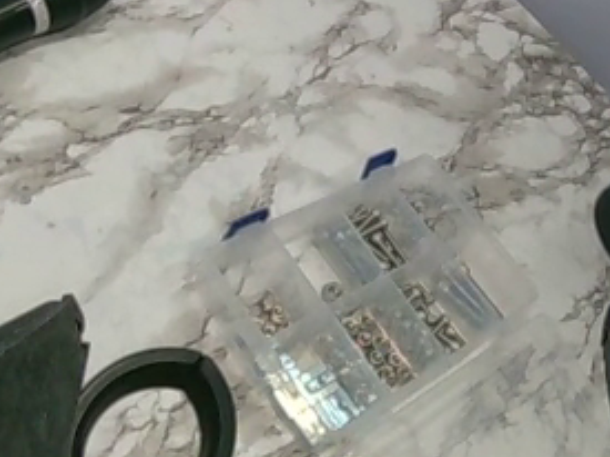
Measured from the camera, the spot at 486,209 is 0.667 m away.
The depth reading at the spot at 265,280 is 0.561 m.
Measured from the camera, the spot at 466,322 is 0.596 m away.
